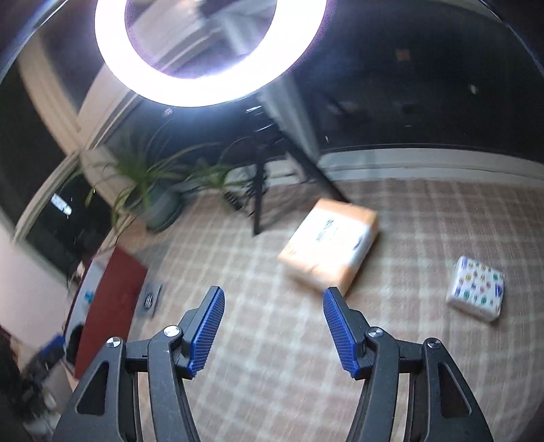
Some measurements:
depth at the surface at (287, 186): 40.6 cm
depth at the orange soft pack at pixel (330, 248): 22.8 cm
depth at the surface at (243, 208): 41.8 cm
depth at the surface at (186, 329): 7.8 cm
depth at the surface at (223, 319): 27.5 cm
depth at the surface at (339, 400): 15.8 cm
